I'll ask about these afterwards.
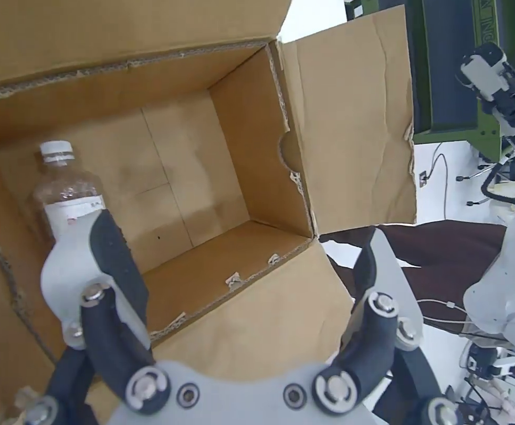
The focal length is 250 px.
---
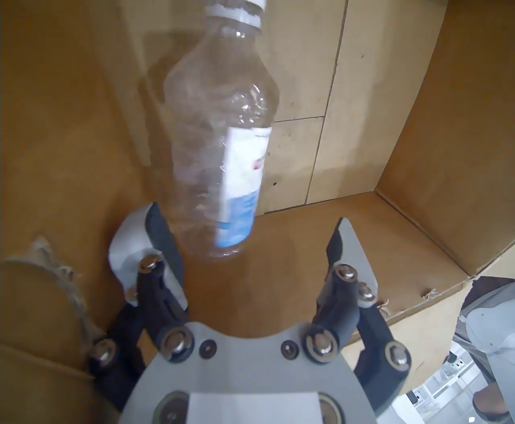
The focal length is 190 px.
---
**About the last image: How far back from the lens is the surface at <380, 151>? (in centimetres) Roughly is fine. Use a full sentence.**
Measured from the camera, the surface at <380, 151> is 23 centimeters away.

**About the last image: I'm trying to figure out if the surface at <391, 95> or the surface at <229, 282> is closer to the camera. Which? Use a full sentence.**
Of the surface at <391, 95> and the surface at <229, 282>, the lower depth value goes to the surface at <229, 282>.

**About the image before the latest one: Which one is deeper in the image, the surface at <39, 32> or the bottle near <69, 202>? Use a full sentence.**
Of the pair the bottle near <69, 202> and the surface at <39, 32>, the one farther out is the bottle near <69, 202>.

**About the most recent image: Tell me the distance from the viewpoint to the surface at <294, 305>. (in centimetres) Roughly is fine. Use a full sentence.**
Seen from the camera, the surface at <294, 305> lies at a depth of 15 centimeters.

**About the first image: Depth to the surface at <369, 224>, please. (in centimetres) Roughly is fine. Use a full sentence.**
The distance between the lens and the surface at <369, 224> is 32 centimeters.

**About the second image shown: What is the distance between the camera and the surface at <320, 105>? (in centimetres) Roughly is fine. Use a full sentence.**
Measured from the camera, the surface at <320, 105> is 17 centimeters away.

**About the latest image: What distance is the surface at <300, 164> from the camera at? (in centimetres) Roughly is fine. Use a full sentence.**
The surface at <300, 164> has a depth from the camera of 21 centimeters.

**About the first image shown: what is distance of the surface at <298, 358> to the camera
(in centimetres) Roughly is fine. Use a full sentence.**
From the lens, the surface at <298, 358> is about 28 centimeters away.

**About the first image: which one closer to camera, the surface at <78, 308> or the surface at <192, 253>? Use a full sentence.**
Between the surface at <78, 308> and the surface at <192, 253>, the one closer to the camera is the surface at <78, 308>.

